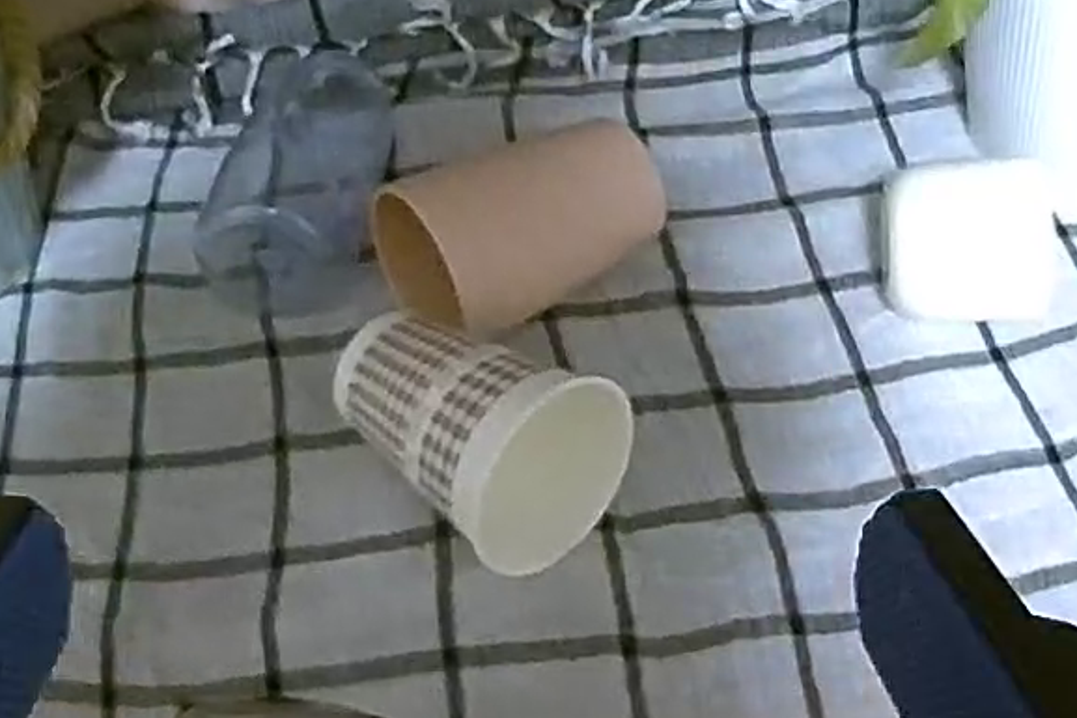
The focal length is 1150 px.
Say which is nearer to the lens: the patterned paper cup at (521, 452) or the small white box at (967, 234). That's the patterned paper cup.
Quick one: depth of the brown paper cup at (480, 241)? 43.6 centimetres from the camera.
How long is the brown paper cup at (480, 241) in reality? It comes to about 12.1 centimetres.
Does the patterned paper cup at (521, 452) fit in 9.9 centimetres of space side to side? Yep.
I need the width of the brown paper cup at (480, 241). About 6.5 centimetres across.
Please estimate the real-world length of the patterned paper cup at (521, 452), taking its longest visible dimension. It measures roughly 10.6 centimetres.
